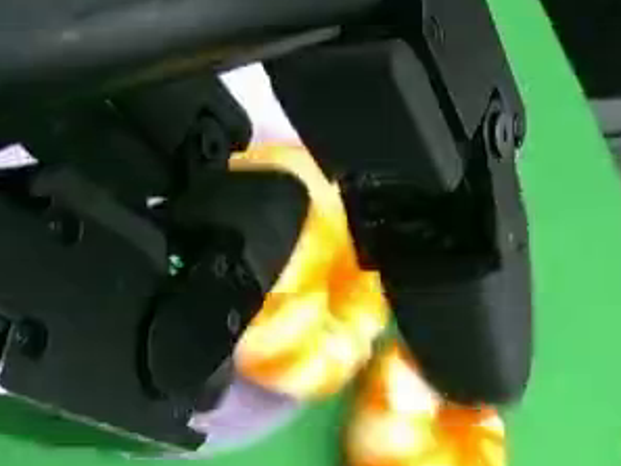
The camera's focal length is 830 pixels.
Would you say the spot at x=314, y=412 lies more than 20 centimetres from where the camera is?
yes
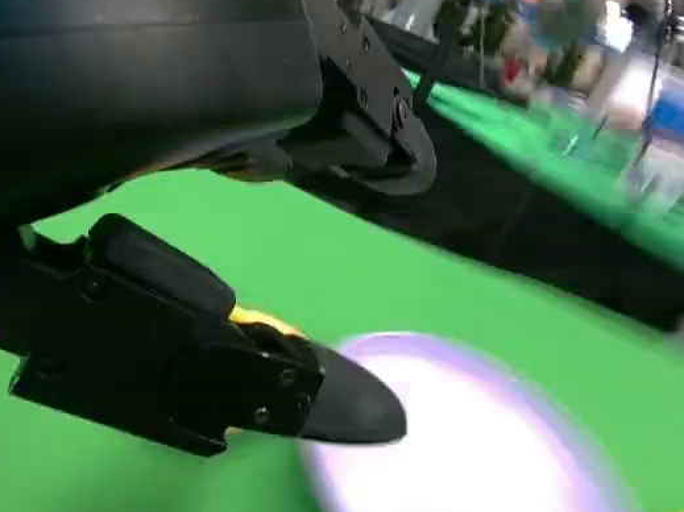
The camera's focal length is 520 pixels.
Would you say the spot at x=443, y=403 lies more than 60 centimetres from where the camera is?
no
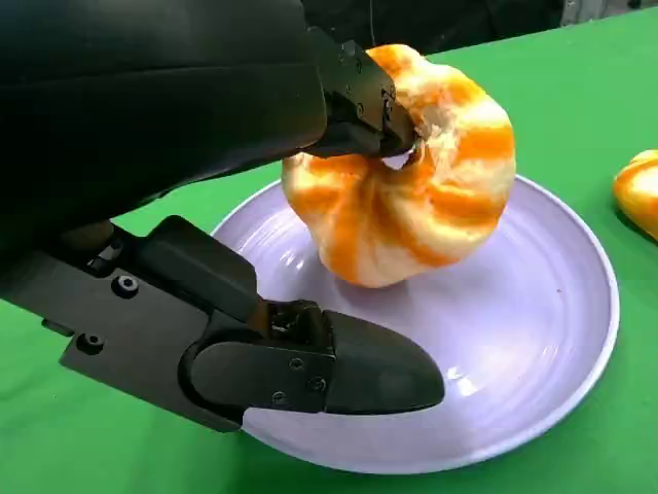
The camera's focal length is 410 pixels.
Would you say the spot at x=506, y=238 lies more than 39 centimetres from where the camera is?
no
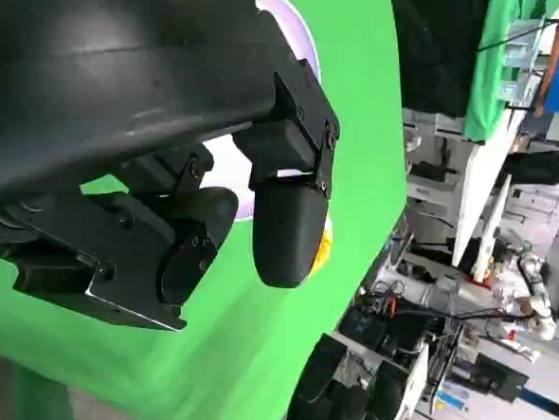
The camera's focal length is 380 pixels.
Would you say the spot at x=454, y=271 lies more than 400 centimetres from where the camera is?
no
